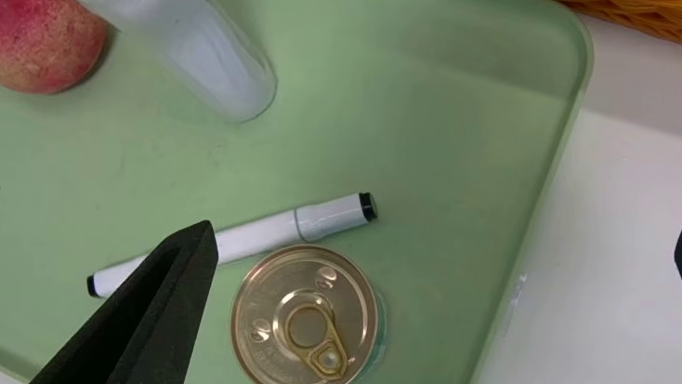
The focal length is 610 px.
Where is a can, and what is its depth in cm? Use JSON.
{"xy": [303, 323], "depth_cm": 25.9}
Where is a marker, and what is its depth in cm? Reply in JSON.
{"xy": [257, 238], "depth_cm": 29.0}
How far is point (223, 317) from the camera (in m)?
0.303
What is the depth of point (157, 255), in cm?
10.3
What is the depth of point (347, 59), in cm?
31.5
